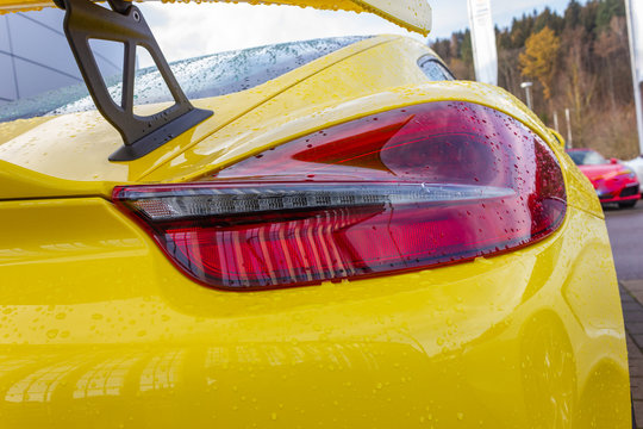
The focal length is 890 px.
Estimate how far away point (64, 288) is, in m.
0.90
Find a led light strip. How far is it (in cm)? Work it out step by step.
Location: (297, 198)
Edges: (129, 201), (511, 191)
Apparent size = √((511 − 129)² + (201 − 191)²) = 382 px
Physical size ≈ 40.0 cm
Distance from the camera = focal length × physical size / apparent size = 890 × 40.0 / 382 = 93.2 cm
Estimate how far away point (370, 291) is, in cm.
90.8
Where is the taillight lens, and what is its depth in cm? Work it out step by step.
Location: (360, 199)
Edges: (153, 231), (560, 171)
Apparent size = √((560 − 153)² + (231 − 171)²) = 411 px
Physical size ≈ 44.1 cm
Distance from the camera = focal length × physical size / apparent size = 890 × 44.1 / 411 = 95.5 cm
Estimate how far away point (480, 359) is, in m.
0.89
